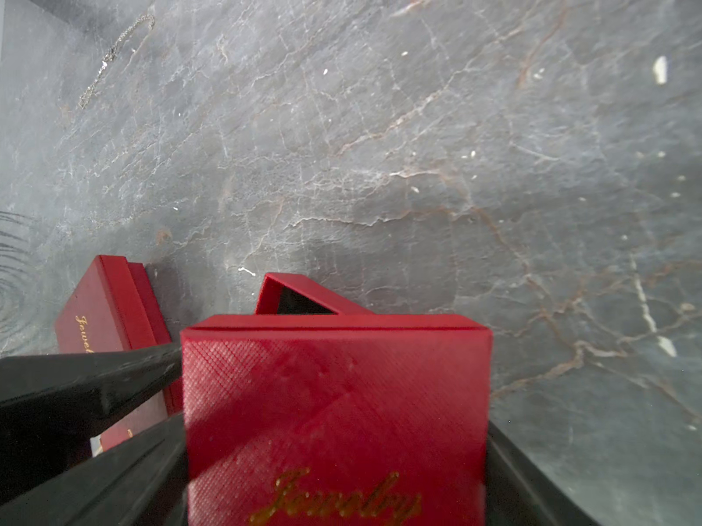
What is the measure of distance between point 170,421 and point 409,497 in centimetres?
6.9

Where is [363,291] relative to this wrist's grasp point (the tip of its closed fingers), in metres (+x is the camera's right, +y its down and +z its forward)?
(0.011, -0.037, 0.058)

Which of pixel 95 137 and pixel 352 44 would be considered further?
pixel 95 137

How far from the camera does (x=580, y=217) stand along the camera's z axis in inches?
4.60

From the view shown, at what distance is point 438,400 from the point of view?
0.078 m

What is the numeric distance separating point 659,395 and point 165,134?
323mm

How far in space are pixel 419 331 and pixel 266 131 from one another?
0.163m

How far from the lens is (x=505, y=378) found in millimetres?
125

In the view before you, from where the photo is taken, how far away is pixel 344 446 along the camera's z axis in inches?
3.00

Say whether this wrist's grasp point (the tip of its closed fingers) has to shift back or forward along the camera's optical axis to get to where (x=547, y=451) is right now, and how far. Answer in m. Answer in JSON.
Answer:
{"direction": "forward", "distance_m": 0.022}

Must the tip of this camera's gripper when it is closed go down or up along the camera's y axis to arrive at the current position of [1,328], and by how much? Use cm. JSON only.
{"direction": "down", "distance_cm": 3.7}

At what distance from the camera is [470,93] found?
13.6 centimetres

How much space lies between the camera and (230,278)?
195mm

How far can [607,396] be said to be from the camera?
0.111 m

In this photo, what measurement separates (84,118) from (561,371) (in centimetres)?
45.4

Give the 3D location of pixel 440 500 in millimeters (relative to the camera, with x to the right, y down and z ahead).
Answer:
(23, 57, 77)

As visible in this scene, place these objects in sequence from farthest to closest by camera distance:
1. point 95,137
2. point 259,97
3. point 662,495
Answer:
point 95,137
point 259,97
point 662,495

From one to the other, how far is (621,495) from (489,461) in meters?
0.066

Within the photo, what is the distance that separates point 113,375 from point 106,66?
0.320m

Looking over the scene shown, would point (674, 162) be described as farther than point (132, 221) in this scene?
No

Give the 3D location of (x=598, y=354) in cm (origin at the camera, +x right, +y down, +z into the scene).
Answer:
(9.0, 3.1, 11.3)

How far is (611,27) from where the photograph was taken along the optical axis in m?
0.116

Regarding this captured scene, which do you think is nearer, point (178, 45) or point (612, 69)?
point (612, 69)

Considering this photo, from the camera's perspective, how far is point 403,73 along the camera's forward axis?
5.89 inches

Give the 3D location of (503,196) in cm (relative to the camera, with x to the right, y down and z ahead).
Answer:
(6.4, -2.6, 12.8)

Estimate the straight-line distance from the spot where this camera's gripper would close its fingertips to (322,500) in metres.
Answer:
0.021

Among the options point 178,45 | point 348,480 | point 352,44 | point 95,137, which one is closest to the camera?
point 348,480
